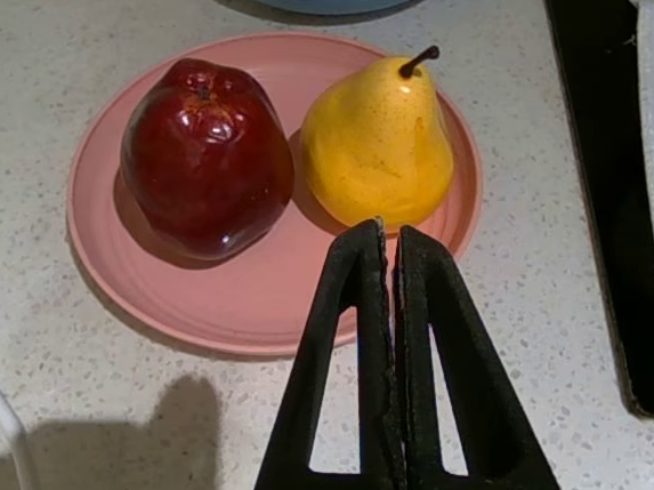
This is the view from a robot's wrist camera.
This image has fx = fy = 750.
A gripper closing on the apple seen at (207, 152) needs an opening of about 7.0cm.
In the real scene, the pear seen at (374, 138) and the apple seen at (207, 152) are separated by 7.2cm, point to point.
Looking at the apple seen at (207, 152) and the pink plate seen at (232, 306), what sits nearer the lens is the apple.
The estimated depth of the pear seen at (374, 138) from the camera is 32.0cm.
